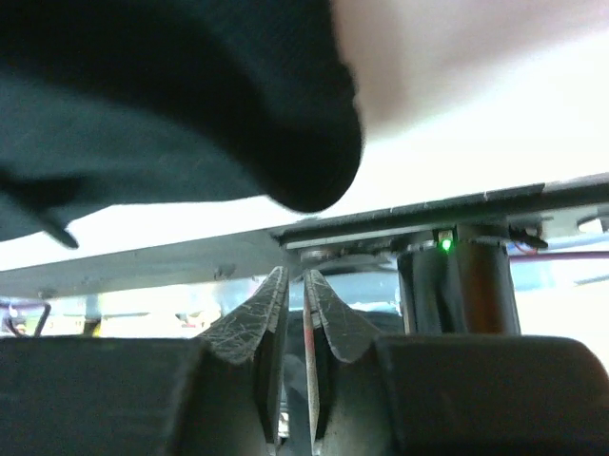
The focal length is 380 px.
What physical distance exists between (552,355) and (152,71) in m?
0.09

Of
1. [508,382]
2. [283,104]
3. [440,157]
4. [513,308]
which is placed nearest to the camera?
[508,382]

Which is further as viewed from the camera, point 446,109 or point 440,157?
point 440,157

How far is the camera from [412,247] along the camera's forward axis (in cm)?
19.8

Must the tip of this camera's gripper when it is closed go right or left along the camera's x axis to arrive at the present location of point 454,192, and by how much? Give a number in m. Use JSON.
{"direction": "right", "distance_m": 0.071}

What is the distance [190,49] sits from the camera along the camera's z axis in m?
0.08

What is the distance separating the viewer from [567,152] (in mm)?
132

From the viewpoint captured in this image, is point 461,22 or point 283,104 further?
point 283,104

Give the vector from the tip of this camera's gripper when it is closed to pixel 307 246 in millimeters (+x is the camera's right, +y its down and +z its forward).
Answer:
(6, -7, 69)

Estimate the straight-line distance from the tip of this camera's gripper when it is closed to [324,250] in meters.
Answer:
0.08

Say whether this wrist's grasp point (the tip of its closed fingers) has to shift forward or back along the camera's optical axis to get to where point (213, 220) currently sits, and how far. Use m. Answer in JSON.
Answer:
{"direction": "forward", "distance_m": 0.045}

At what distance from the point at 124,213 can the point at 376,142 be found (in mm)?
124

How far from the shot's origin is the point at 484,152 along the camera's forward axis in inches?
5.13

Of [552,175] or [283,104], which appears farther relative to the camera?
[552,175]

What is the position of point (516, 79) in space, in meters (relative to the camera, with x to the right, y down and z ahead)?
(0.053, -0.037, 0.092)

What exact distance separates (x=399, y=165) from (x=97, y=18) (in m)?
0.10

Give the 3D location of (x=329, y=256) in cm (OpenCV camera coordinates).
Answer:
(1.7, 1.9, 23.7)

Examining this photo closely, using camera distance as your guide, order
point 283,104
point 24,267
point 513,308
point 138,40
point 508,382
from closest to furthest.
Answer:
point 508,382 < point 138,40 < point 283,104 < point 513,308 < point 24,267

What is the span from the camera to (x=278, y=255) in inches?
10.57

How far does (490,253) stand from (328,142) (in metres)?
0.12

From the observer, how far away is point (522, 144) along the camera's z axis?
126 mm

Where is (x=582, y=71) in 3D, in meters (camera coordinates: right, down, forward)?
(0.068, -0.038, 0.090)

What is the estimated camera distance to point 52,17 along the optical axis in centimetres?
6.5

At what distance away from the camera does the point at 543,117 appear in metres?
0.11

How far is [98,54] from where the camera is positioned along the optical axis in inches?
2.90

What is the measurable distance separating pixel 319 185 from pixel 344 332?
5.8cm

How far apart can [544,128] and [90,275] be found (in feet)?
1.15
